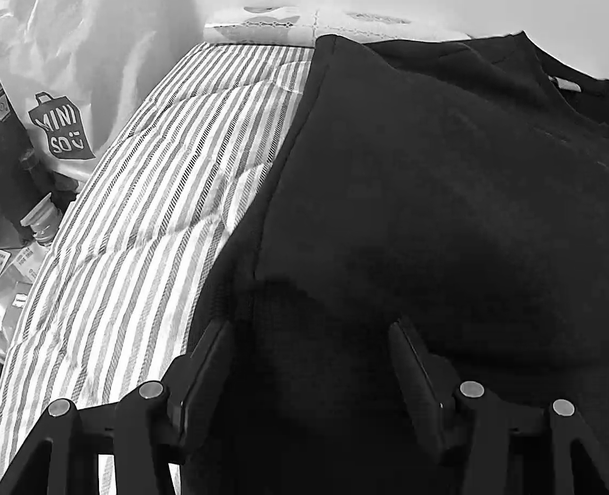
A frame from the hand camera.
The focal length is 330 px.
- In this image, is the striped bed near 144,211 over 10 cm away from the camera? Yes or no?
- Yes
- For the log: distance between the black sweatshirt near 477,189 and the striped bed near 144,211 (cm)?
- Between the black sweatshirt near 477,189 and the striped bed near 144,211, the distance is 18.2 cm.
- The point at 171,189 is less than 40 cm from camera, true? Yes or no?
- Yes
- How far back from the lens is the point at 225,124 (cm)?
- The distance between the lens and the point at 225,124 is 21.3 cm.
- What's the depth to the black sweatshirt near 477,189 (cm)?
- From the viewpoint of this photo, the black sweatshirt near 477,189 is 15.8 cm away.
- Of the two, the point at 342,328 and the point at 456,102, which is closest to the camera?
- In this photo, of the point at 342,328 and the point at 456,102, the one closer to the camera is the point at 342,328.
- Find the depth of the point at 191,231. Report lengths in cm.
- The point at 191,231 appears at a camera distance of 16.3 cm.
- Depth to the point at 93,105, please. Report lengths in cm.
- The distance from the camera to the point at 93,105 is 28.1 cm.
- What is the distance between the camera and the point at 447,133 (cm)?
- The point at 447,133 sits 17.9 cm from the camera.
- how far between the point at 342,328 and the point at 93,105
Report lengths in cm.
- The distance from the point at 342,328 to the point at 93,105 is 34.0 cm.
